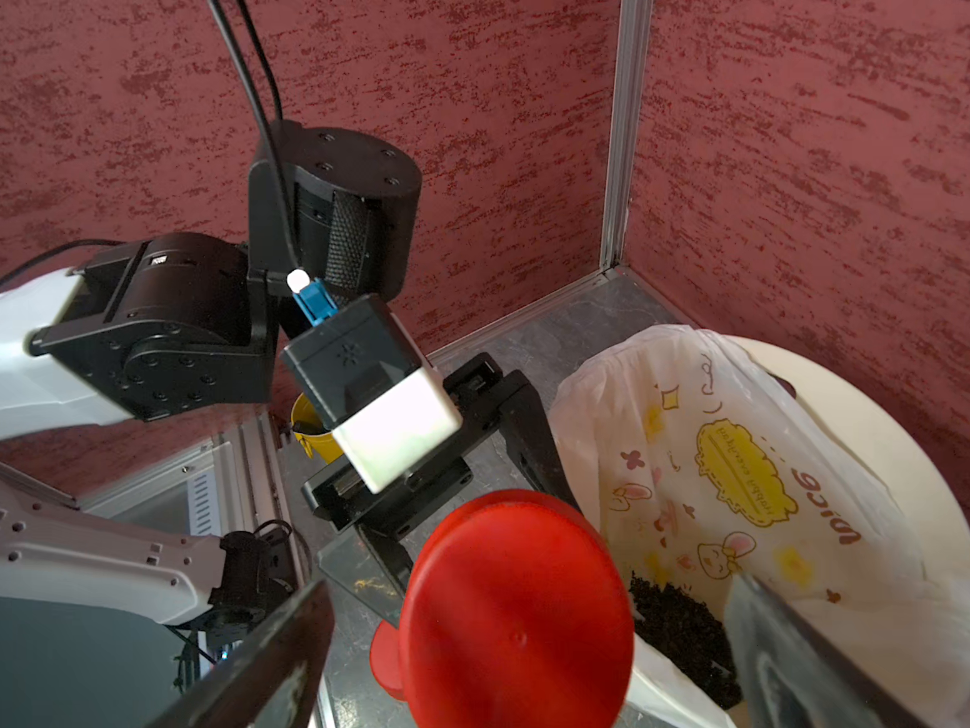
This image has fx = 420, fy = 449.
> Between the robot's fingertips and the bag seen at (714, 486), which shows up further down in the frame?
the robot's fingertips
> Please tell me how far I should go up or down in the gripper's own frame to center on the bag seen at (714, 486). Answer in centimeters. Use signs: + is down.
18.7
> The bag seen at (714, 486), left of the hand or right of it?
right
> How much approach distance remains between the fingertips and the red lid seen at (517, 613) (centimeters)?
1.1
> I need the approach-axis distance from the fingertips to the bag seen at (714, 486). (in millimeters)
253
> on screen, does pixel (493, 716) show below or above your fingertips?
below
